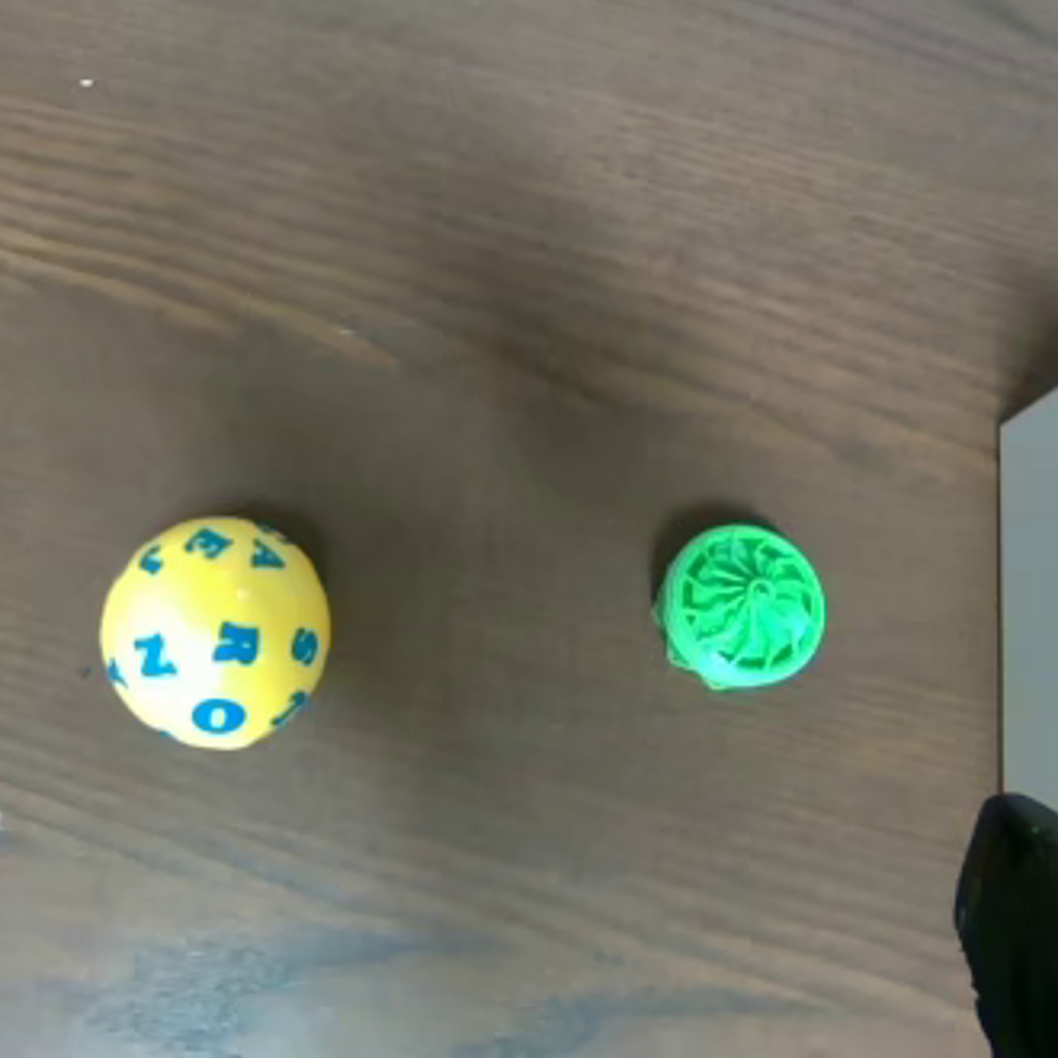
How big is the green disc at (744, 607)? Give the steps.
True span ≈ 5.3 cm
Endpoints: (658, 607), (825, 607)
Span in the image = 825 − 658 = 167 px
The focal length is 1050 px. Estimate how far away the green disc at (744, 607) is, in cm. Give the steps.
Distance from the camera = focal length × true span ÷ span in the image = 1050 × 5.3 ÷ 167 = 33.3 cm
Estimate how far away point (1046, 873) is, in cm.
8.4
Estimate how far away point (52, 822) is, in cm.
31.7
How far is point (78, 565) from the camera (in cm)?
34.4
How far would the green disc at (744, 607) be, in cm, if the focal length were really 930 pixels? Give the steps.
Distance from the camera = focal length × true span ÷ span in the image = 930 × 5.3 ÷ 167 = 29.5 cm
